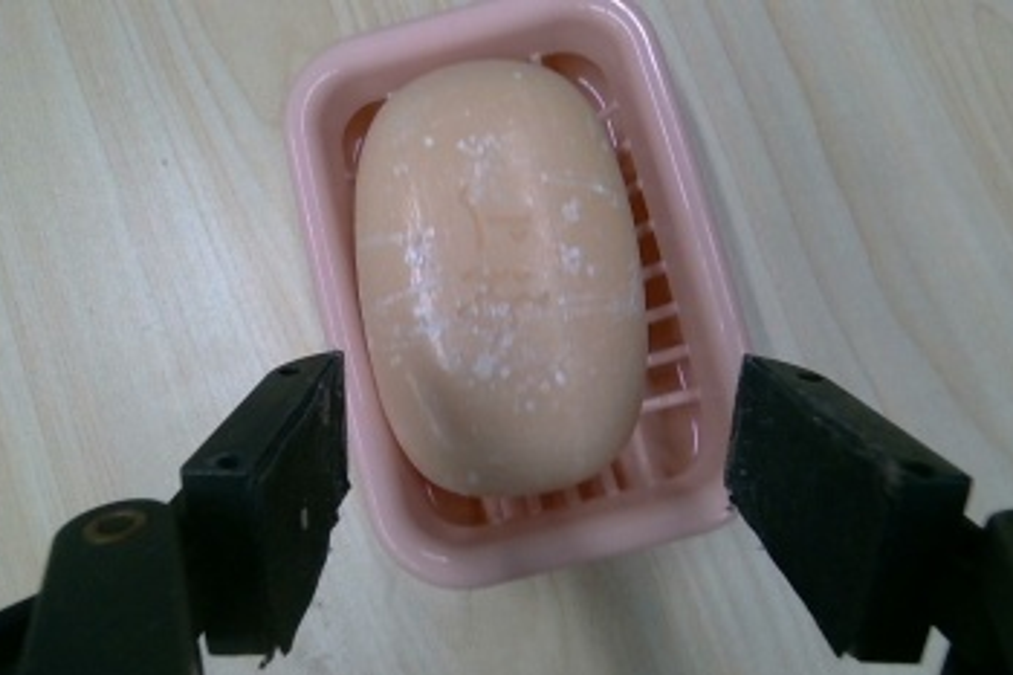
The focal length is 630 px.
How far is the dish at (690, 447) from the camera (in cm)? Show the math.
Real size ≈ 8.5 cm
Edge pixels: (326, 331), (715, 239)
Apparent size = √((715 - 326)² + (331 - 239)²) = 400 px
Depth = focal length × real size / apparent size = 630 × 8.5 / 400 = 13.4 cm
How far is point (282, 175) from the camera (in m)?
0.173
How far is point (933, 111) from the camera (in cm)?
16.5
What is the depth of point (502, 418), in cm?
12.1
